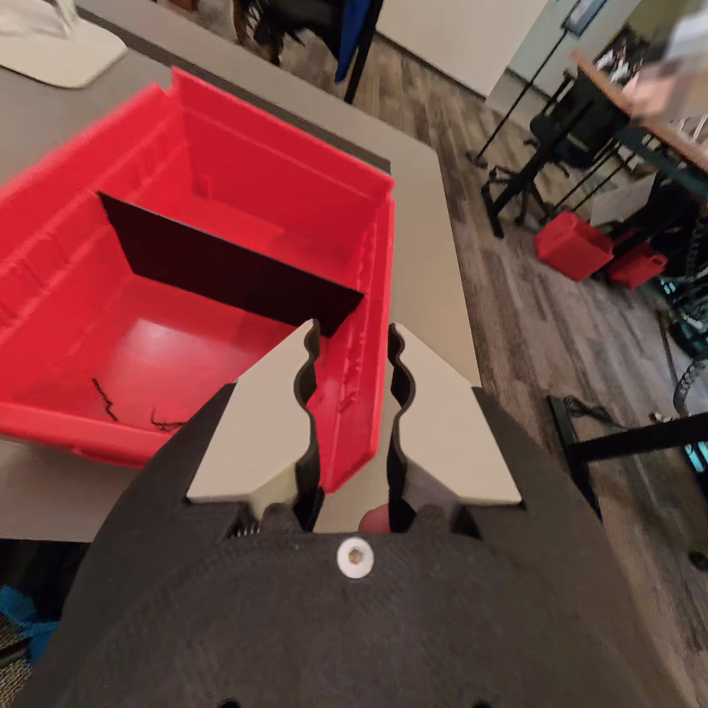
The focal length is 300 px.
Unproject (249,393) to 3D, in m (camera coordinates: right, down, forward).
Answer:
(-0.032, 0.012, 0.089)

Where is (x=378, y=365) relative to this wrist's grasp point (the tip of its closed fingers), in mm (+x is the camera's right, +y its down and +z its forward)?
(14, 21, 21)

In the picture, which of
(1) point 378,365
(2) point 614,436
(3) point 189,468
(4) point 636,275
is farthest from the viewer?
(4) point 636,275

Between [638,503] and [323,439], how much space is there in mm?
1951

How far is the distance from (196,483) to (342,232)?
0.330 meters

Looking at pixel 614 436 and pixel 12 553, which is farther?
pixel 614 436

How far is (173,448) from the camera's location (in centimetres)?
7.2

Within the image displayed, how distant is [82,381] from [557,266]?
276.0 centimetres

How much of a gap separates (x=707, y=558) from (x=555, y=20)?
5.862 meters

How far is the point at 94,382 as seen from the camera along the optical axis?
0.662 feet

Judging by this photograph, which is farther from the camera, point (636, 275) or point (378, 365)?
point (636, 275)

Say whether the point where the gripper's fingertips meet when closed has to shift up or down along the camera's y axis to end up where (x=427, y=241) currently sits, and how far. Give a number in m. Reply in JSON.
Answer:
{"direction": "up", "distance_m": 0.163}

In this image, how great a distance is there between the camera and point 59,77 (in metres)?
0.332

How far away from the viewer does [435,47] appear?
11.243 feet

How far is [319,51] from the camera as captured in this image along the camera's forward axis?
2.560 m

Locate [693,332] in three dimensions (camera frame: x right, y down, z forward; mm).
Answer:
(2945, -184, 2580)

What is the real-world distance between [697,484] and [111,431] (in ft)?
8.623

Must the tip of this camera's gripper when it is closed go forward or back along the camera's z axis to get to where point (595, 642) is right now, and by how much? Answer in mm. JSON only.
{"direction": "back", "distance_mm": 111}

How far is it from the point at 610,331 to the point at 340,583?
280.6 cm

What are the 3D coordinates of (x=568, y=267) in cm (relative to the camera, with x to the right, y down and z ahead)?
(161.3, -64.9, 223.0)

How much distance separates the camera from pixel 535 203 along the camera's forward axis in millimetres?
2806

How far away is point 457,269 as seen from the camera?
461mm

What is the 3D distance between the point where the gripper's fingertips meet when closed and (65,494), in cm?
20.1

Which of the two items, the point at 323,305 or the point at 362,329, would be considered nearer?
the point at 362,329

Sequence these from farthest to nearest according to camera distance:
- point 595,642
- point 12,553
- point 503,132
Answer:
1. point 503,132
2. point 12,553
3. point 595,642

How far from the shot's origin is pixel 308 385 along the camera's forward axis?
105 millimetres

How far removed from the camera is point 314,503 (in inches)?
6.89
